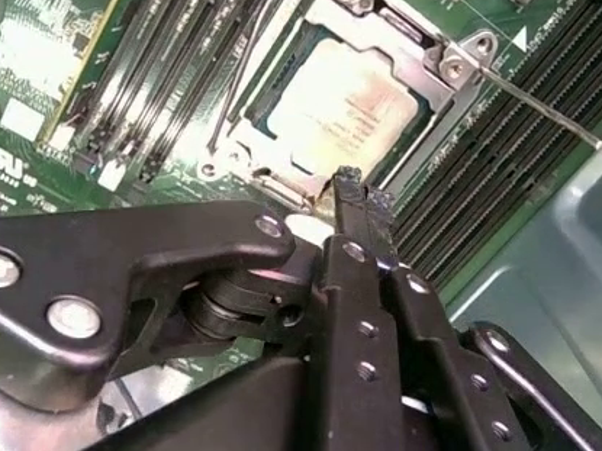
### Tell me how far into the scene the spot at pixel 594,71 sits, measured from the camera. (in m) Digits only.
0.205

### Which is farther away in this picture, the spot at pixel 556,235 or the spot at pixel 225,414?
spot at pixel 556,235

### What is the distance between the camera and the spot at pixel 343,387? (in m) Digits only.
0.076

### Please tell me the depth of the spot at pixel 485,399 as seen from the camera. (in m) Digits only.
0.089

### I want to know how far the spot at pixel 594,71 is from the spot at pixel 556,235. (in m) Digits only.
0.060

### How far off is the spot at pixel 279,47 from whoever took this picture? (in m) Digits only.
0.199

### Checking: how far is the spot at pixel 374,193 from my camera right now? (in m) Digits only.
0.160

### Estimate, in the real 3D scene, the distance from the spot at pixel 374,193 to the spot at pixel 485,399. (in m) Digits only.
0.080

